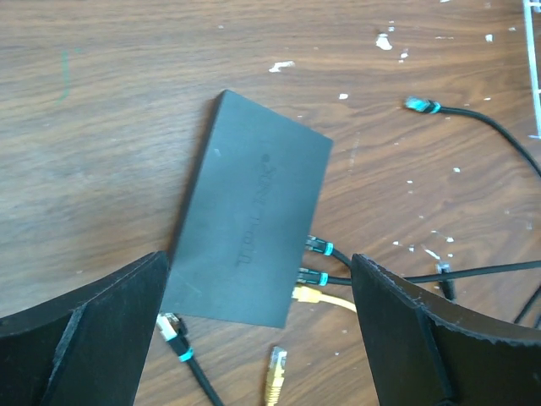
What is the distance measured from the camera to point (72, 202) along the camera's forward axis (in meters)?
0.21

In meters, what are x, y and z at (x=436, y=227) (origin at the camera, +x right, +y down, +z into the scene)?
(0.185, 0.025, 0.377)

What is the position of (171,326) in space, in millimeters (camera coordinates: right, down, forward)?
(-75, 86, 234)

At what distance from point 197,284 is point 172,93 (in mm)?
138

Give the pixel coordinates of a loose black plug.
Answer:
[420, 105]

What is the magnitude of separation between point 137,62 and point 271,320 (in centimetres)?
21.3

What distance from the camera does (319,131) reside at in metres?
0.30

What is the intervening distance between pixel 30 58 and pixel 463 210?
1.440 ft

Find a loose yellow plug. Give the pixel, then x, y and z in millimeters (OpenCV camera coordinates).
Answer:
[275,366], at (-1, 135, 276)

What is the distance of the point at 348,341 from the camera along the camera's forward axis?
0.32 m

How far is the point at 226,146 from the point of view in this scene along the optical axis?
0.764 ft

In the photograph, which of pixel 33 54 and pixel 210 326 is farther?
pixel 210 326

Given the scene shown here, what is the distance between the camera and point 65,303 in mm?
86

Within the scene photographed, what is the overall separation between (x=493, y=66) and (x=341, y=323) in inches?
14.80

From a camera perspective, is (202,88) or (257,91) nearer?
(202,88)

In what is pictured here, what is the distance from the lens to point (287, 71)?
0.28m

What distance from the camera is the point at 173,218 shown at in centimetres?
24.3

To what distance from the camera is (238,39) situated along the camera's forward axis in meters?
0.26

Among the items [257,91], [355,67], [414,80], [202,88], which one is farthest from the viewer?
[414,80]
